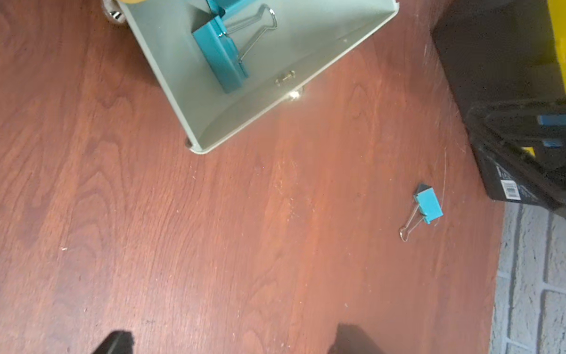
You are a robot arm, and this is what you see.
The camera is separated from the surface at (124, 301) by 23.9 cm.
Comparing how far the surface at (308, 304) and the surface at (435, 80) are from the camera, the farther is the surface at (435, 80).
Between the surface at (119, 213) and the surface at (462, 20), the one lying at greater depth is the surface at (462, 20).
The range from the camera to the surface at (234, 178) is 29.6 cm.
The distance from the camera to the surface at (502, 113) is 27.9 cm.
